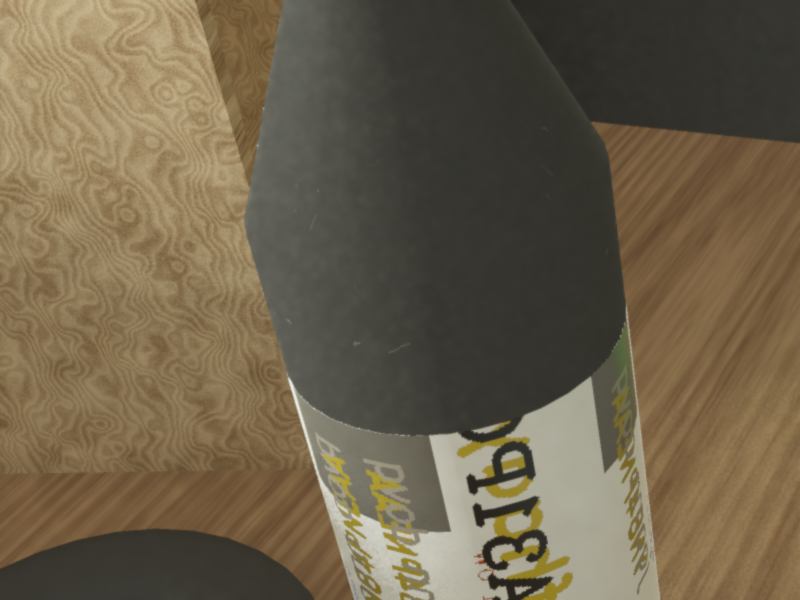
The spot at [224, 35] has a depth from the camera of 71 centimetres.
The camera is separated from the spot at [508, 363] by 25 centimetres.
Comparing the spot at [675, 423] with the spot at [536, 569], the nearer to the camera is the spot at [536, 569].
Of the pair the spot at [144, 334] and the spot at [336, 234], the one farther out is the spot at [144, 334].
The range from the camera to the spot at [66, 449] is 51 centimetres.
